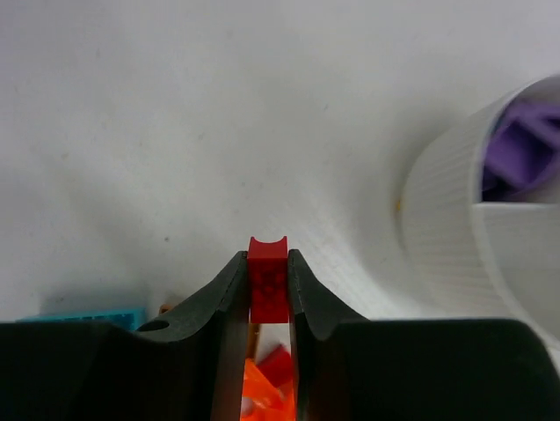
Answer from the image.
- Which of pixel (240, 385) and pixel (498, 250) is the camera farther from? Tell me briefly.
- Pixel (498, 250), by depth.
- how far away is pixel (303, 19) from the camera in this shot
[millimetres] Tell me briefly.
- 259 mm from the camera.
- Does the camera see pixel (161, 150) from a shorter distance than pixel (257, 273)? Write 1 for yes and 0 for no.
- 0
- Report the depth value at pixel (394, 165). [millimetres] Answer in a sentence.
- Its depth is about 257 mm.
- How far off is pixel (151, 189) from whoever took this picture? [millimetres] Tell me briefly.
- About 226 mm from the camera.
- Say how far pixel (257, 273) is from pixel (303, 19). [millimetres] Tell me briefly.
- About 211 mm.
